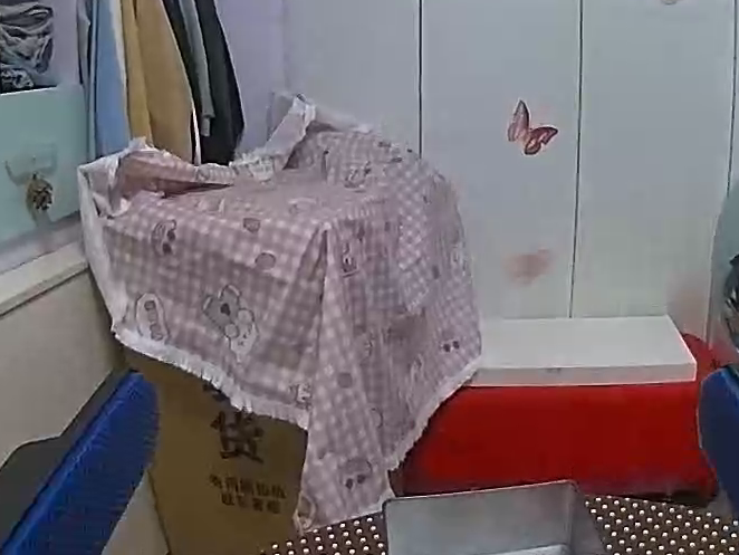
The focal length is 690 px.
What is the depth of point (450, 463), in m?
1.518
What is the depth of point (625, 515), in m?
0.523
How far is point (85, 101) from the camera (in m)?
1.218
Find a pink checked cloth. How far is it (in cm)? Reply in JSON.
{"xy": [304, 276], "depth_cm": 102.7}
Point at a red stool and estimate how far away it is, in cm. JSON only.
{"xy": [601, 437], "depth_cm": 146.6}
